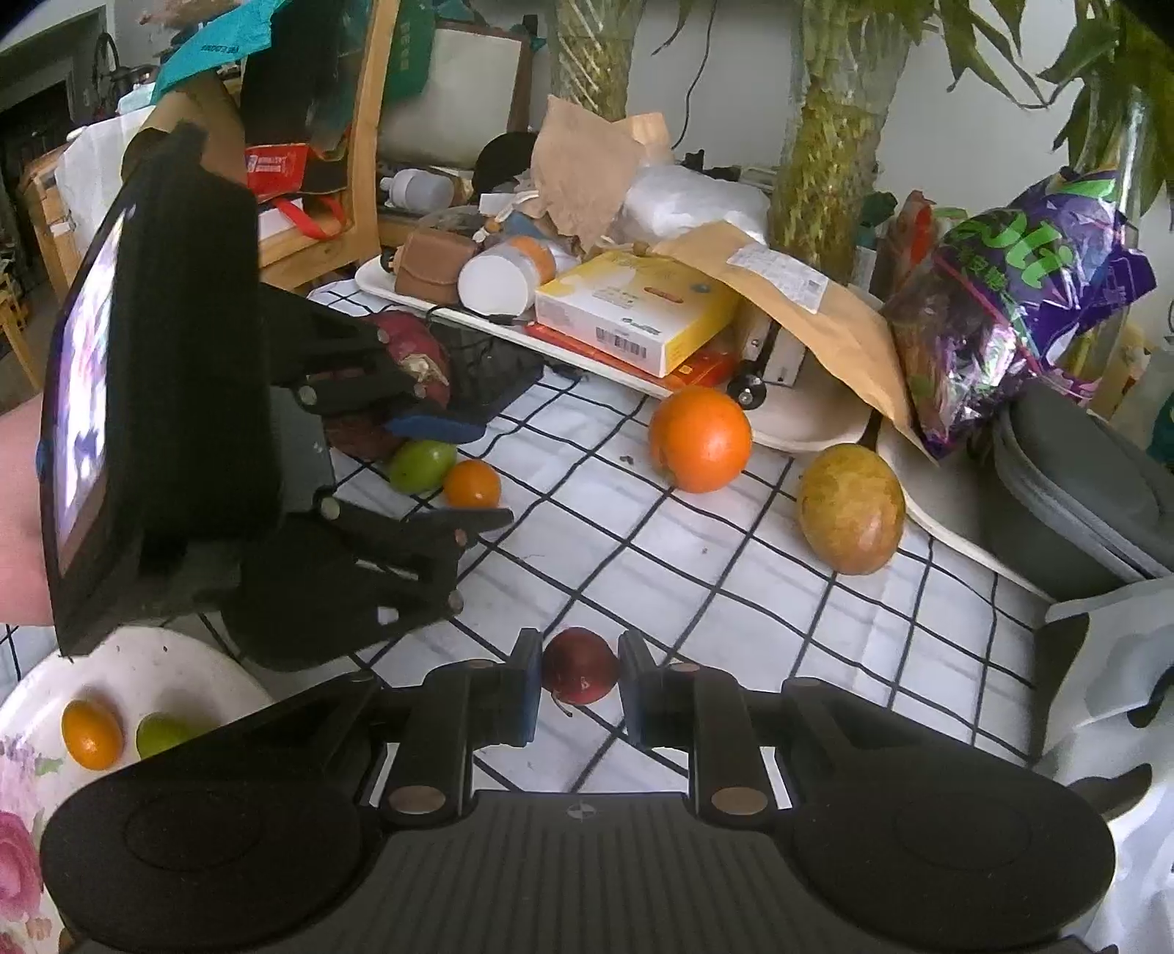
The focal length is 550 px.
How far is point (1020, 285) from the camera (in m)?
0.215
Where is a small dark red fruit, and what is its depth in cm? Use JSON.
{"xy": [580, 667], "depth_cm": 14.0}
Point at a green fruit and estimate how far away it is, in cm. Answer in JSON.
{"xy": [417, 468], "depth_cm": 25.5}
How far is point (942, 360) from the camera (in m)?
0.262
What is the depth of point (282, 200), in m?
0.652
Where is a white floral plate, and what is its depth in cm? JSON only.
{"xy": [144, 671], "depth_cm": 16.7}
